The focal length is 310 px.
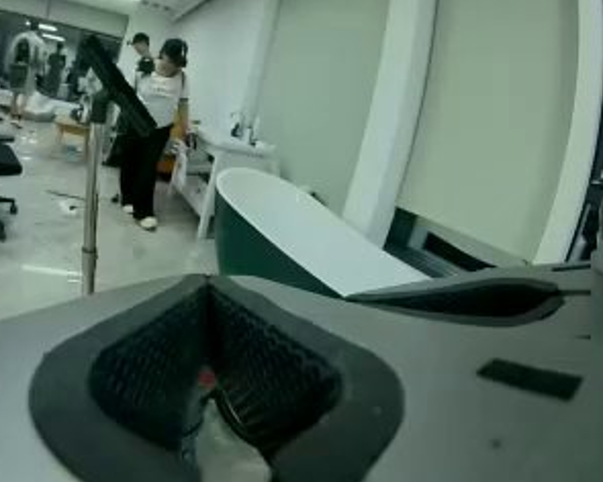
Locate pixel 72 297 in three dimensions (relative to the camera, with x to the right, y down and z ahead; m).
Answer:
(-1.023, 0.343, 1.253)

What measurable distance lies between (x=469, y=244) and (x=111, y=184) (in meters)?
2.966

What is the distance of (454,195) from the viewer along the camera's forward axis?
1.633 m

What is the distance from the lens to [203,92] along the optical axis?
3.566m

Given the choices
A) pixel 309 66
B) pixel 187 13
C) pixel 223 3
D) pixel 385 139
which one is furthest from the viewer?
pixel 187 13

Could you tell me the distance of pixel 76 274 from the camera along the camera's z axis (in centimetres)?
139.4

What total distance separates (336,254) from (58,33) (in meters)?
5.288

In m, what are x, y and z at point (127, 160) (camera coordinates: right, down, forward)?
(-1.359, -0.577, 2.135)

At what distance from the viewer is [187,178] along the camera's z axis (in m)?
2.540

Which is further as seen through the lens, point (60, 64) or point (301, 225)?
point (60, 64)

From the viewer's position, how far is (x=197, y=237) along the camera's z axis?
7.712ft

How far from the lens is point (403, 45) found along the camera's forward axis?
1495mm

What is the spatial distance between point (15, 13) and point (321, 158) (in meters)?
5.308

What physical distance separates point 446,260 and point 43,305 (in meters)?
2.276

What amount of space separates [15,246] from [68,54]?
424.3cm

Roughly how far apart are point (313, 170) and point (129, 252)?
4.692 feet

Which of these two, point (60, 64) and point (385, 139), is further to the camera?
point (60, 64)

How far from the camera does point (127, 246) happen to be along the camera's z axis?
1853mm

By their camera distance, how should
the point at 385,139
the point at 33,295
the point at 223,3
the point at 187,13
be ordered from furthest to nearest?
the point at 187,13, the point at 223,3, the point at 385,139, the point at 33,295

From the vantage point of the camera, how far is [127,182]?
2203 millimetres

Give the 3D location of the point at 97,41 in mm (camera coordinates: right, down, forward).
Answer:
(-414, -395, 447)

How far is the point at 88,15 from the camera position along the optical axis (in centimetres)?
324.1

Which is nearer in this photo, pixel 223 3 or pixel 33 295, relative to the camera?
pixel 33 295
